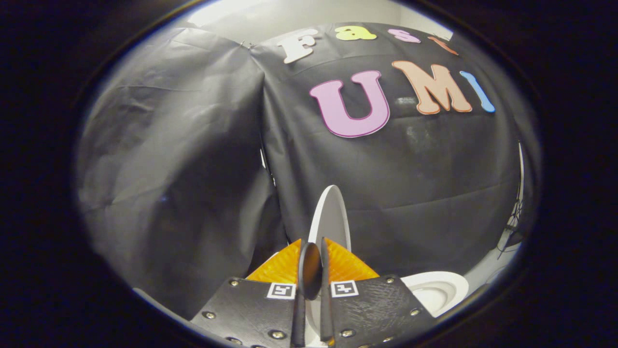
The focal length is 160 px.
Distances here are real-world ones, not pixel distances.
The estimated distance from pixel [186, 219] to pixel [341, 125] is 65.3 cm.
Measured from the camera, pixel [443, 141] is 46.5 cm away.
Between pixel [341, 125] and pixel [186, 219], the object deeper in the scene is pixel [341, 125].
